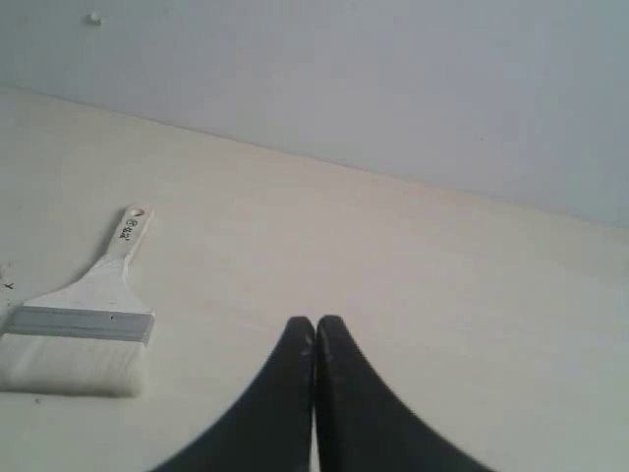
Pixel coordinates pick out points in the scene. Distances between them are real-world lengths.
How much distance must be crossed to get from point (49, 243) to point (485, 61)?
19.95 inches

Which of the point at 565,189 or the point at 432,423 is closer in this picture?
the point at 432,423

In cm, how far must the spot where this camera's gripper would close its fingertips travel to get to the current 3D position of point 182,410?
23.6

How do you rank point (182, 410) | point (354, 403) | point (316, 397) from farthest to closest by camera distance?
point (182, 410) > point (316, 397) > point (354, 403)

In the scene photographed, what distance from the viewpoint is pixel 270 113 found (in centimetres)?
67.1

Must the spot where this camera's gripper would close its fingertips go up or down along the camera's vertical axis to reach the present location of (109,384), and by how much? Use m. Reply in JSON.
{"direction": "down", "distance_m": 0.076}

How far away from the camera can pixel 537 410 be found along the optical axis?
367 millimetres

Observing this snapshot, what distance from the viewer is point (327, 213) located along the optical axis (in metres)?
0.564

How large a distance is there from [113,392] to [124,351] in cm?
3.0

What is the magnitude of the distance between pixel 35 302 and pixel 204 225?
17.4 cm

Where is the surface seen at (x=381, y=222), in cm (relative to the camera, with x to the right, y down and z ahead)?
(8.0, 0.5, 56.6)

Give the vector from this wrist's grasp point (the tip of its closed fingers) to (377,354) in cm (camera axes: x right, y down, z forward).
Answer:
(5.0, 7.5, 26.9)

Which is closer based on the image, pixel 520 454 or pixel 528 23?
pixel 520 454

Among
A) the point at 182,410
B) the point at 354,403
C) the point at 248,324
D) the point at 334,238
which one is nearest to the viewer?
the point at 354,403

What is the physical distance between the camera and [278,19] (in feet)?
1.993

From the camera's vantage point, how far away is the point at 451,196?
65.6cm

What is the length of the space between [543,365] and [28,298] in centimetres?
41.8

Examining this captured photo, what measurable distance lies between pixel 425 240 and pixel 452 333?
147 mm

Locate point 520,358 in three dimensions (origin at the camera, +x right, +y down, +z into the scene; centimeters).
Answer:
(17.4, 11.8, 41.1)

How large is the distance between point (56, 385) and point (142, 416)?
60mm

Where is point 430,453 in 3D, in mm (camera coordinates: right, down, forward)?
(16, 32, 65)

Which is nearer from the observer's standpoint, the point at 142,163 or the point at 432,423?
the point at 432,423

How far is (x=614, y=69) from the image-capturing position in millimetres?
554

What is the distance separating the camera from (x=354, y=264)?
1.598 feet

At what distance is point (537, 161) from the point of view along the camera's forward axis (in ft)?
2.053

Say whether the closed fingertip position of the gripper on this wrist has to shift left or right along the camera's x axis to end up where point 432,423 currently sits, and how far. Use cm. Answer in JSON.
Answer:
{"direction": "right", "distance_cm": 8.2}

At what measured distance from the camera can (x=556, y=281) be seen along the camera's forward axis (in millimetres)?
518
